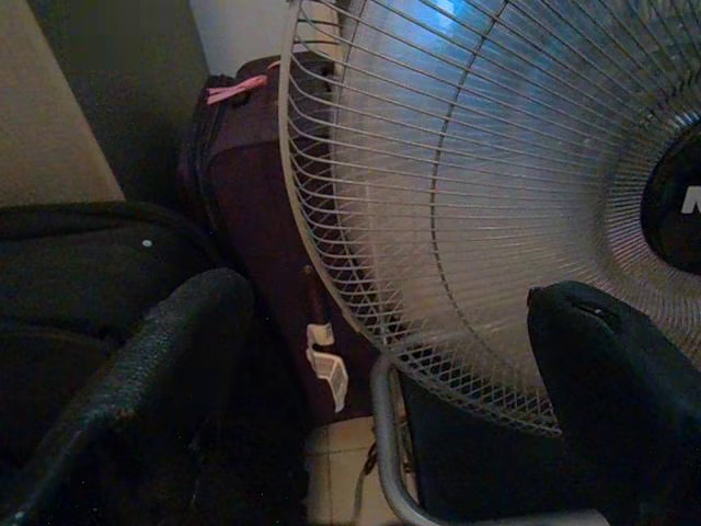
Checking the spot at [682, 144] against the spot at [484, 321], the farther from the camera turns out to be the spot at [484, 321].
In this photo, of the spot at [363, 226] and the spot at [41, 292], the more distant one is the spot at [41, 292].
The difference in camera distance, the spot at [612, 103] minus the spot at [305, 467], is -60.9 cm.
